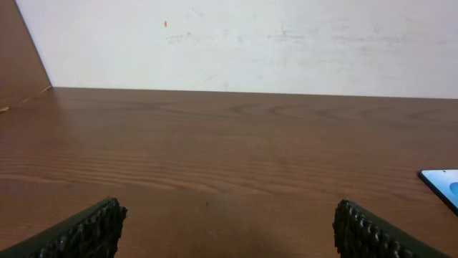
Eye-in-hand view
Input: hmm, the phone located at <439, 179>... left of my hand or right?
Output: The answer is right.
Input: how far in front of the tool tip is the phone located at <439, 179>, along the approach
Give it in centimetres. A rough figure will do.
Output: It's 19 centimetres.
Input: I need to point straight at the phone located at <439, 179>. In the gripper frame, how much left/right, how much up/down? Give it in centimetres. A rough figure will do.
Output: Go 30 centimetres right and 14 centimetres down.
